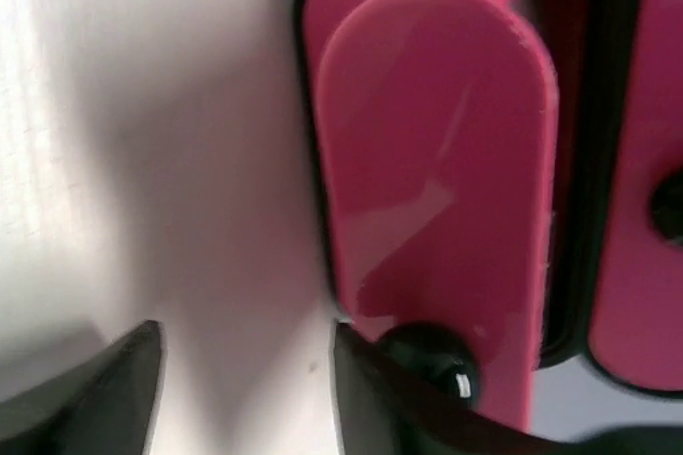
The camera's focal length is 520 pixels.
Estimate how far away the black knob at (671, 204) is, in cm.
17.6
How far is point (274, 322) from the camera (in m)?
0.244
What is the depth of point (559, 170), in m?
0.201
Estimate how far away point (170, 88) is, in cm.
16.8
